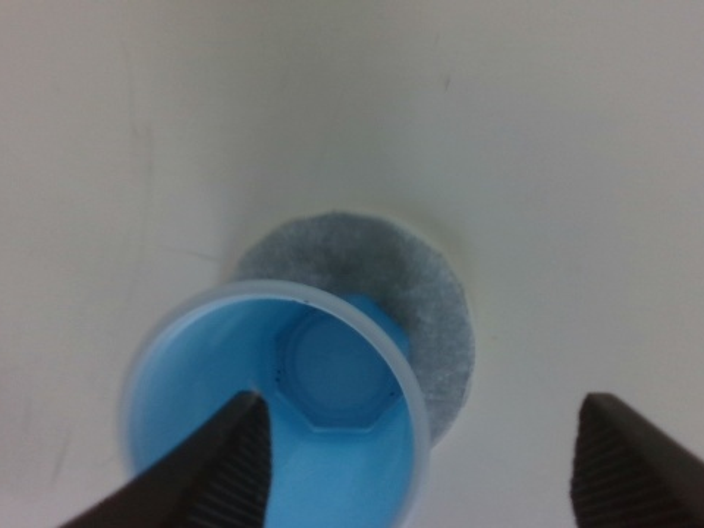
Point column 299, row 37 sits 215 mm from the camera.
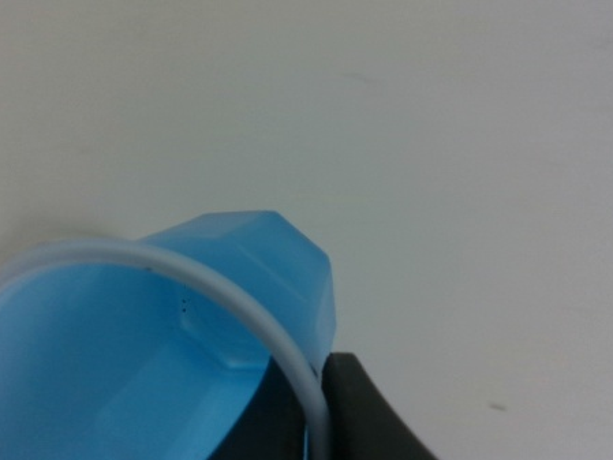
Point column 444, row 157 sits 296 mm from the camera.
